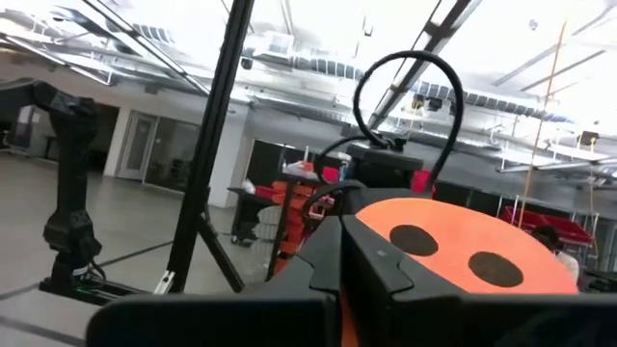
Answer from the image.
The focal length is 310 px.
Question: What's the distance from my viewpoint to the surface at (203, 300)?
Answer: 3.5 centimetres.

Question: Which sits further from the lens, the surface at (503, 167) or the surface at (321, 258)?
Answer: The surface at (503, 167).

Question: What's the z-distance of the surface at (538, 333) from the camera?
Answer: 3.6 centimetres.

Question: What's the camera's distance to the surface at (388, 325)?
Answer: 6.0 centimetres.

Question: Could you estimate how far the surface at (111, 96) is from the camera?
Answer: 300.8 centimetres.

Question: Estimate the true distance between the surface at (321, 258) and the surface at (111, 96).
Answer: 360.2 centimetres.

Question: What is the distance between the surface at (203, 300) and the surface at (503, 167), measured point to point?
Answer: 377.1 centimetres.

